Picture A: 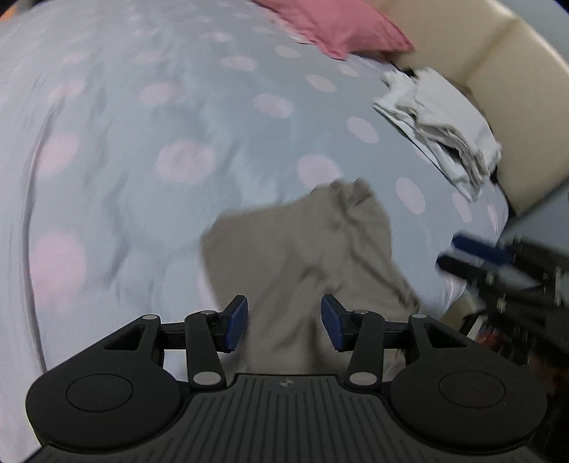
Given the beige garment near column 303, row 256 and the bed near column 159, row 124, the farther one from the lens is the bed.
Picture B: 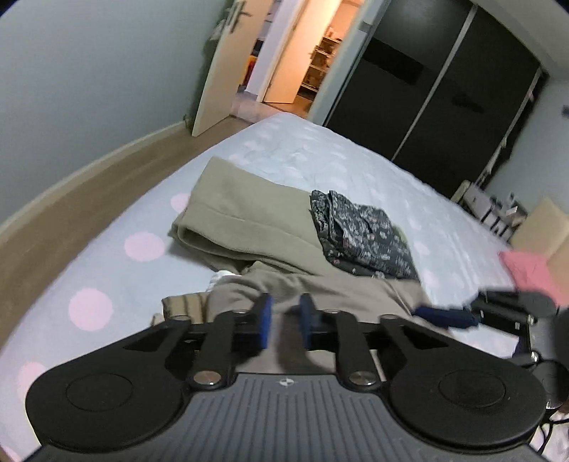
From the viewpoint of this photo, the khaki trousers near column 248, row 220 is 0.444 meters away.
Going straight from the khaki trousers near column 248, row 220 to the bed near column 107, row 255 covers 0.246 meters.
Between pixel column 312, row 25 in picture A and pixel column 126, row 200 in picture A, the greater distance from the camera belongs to pixel column 312, row 25 in picture A.
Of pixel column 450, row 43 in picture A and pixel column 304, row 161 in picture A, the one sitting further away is pixel column 450, row 43 in picture A.
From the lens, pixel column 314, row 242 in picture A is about 0.244 meters away.
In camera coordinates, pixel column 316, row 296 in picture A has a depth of 0.220 meters.
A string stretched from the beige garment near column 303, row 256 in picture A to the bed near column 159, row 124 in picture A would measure 0.236 meters.
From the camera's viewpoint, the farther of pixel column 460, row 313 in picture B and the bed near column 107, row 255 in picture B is the bed near column 107, row 255 in picture B.
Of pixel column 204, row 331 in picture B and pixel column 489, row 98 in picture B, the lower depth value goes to pixel column 204, row 331 in picture B.
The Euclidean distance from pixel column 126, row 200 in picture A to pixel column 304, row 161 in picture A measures 0.221 meters.
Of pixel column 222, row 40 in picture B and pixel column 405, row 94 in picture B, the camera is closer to pixel column 222, row 40 in picture B.
